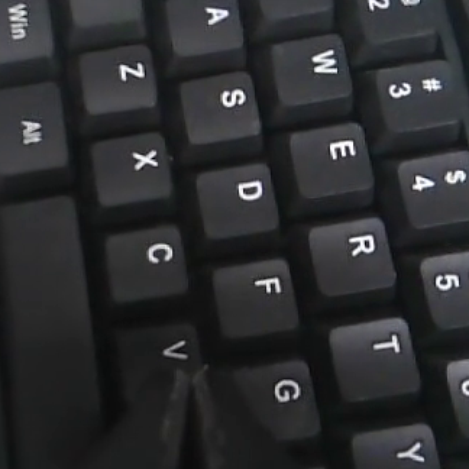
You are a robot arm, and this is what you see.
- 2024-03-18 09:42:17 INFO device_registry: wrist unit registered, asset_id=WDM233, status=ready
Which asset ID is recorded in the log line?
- The asset ID is WDM233.
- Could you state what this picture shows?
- The picture shows a close-up of part of a black computer keyboard with white lettering, seen at a rotated angle.
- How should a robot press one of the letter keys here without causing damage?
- It should press straight down on the centre of the key with light force and release it promptly.
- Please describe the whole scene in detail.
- The view is a close-up of black keys with white lettering, turned sideways so that the characters appear rotated. Letter keys occupy most of the view, with number keys along the right side and the Win and Alt keys on the left. Dark, blurred tips, probably those of the gripper, reach in from the bottom edge near the V and G keys.
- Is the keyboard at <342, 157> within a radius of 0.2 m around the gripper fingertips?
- yes
